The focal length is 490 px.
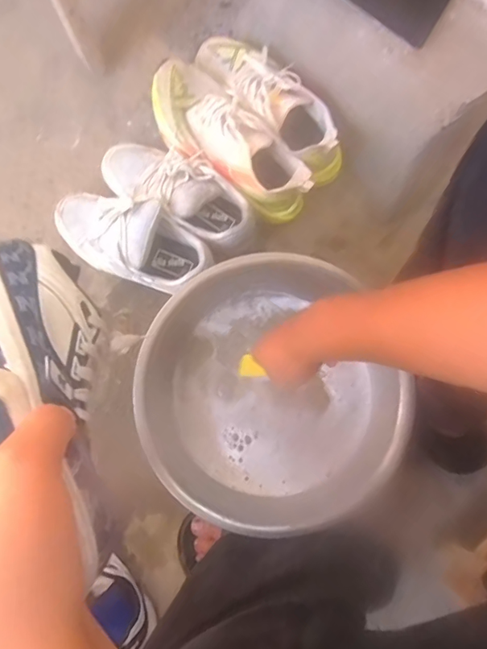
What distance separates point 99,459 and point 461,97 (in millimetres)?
722

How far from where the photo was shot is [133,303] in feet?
2.470

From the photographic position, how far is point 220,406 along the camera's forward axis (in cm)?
71.2

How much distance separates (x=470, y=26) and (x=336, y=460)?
0.665 meters

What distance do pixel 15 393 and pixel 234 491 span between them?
0.494m

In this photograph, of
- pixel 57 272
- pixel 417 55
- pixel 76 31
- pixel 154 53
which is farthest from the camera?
pixel 154 53

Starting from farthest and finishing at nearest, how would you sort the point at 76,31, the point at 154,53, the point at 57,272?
the point at 154,53
the point at 76,31
the point at 57,272

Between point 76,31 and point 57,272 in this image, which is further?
point 76,31

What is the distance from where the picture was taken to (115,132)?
80.4cm

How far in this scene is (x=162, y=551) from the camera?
2.330ft

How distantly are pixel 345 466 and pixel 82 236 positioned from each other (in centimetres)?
51.2

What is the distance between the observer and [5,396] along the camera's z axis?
23.3 cm

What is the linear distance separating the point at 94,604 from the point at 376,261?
645mm

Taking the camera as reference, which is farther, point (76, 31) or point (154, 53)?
point (154, 53)

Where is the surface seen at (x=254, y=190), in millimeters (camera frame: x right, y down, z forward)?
(16, -198, 718)

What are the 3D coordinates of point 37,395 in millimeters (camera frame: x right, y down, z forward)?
(-104, 36, 244)

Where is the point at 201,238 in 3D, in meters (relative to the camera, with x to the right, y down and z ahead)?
(-0.062, -0.126, 0.712)

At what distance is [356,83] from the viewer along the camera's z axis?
69.7 cm

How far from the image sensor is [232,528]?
24.35 inches

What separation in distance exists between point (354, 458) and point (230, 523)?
0.662 feet

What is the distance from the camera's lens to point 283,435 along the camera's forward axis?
71.4 cm

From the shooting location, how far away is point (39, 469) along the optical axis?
0.194 metres

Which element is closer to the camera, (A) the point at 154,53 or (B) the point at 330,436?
(B) the point at 330,436
